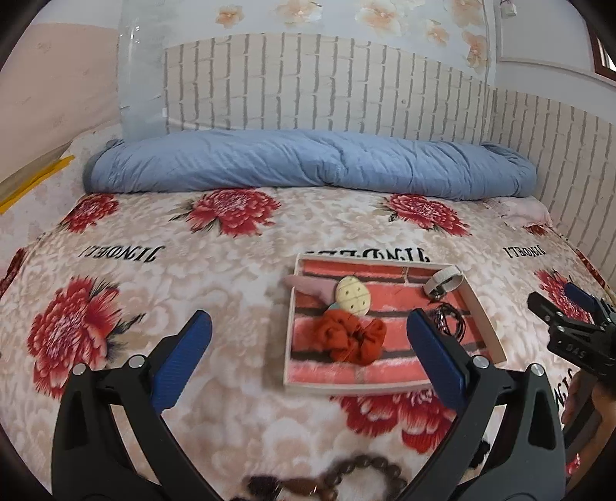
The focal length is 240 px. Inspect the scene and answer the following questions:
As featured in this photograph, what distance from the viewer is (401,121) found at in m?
1.035

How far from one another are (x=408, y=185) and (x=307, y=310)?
0.611 m

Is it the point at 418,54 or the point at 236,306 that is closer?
the point at 236,306

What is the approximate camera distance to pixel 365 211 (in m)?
0.648

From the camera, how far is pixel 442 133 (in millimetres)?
1067

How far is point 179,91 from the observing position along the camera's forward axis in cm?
84.1

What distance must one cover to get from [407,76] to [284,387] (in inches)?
51.33

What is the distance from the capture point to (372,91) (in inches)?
37.06

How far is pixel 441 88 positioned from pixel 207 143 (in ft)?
3.867

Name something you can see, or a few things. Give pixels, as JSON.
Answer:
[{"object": "black cord necklace", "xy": [449, 322]}, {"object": "brown bead bracelet", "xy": [347, 476]}]

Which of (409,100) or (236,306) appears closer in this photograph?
(236,306)

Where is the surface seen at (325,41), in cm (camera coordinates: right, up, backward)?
(8.2, 92.7, -78.5)

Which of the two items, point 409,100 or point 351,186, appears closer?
point 351,186

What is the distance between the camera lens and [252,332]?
31.2cm

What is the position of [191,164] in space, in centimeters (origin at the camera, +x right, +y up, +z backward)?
(-37.4, 25.9, -66.7)

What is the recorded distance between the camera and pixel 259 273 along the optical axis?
1.357ft

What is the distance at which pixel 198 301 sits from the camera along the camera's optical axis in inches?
13.63

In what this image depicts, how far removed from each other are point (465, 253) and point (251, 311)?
50.3 centimetres
